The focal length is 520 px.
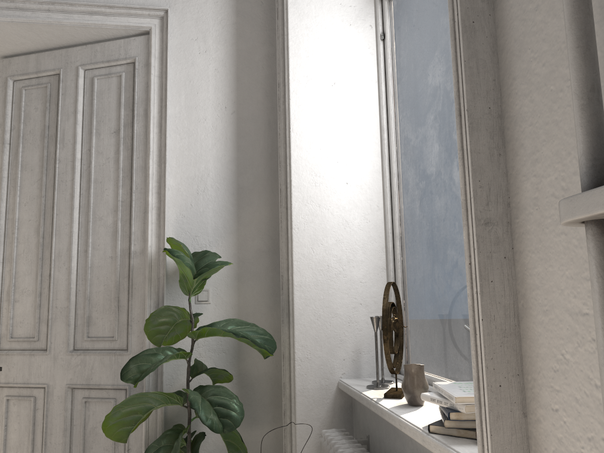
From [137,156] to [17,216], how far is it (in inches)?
32.4

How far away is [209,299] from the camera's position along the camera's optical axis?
274 centimetres

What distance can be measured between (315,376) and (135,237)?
119cm

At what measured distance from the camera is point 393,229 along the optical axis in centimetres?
253

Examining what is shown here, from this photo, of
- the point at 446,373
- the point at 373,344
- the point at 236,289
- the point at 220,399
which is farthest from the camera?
the point at 236,289

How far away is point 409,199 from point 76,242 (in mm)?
1808

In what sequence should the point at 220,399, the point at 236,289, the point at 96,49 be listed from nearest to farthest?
the point at 220,399, the point at 236,289, the point at 96,49

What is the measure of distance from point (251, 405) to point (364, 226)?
1092 millimetres

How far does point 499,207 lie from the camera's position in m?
0.60

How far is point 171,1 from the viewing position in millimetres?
2947

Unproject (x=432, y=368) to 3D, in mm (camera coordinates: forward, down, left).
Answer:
(2112, 557, -525)

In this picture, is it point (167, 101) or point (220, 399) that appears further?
point (167, 101)

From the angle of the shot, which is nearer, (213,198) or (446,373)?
(446,373)

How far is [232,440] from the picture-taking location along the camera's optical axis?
237 cm

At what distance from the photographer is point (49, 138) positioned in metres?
3.02

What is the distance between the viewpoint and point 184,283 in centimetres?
238

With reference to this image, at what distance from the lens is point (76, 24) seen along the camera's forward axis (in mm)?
2841

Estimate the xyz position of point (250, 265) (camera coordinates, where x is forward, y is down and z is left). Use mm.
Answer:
(2800, 186, 276)

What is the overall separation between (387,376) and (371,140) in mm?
1148

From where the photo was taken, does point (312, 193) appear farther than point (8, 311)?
No

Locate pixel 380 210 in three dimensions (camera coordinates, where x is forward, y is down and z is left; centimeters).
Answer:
(257, -10, -38)

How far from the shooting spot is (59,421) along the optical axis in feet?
8.98

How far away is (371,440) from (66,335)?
1706 millimetres
